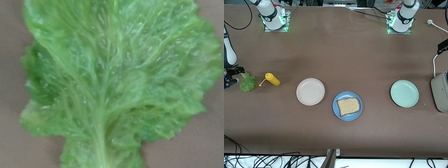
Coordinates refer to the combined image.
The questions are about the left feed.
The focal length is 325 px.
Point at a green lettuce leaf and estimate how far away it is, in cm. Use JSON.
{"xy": [116, 86], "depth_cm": 17.9}
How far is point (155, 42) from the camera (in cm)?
17.7
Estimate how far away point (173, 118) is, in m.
0.202
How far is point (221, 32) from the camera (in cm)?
18.3
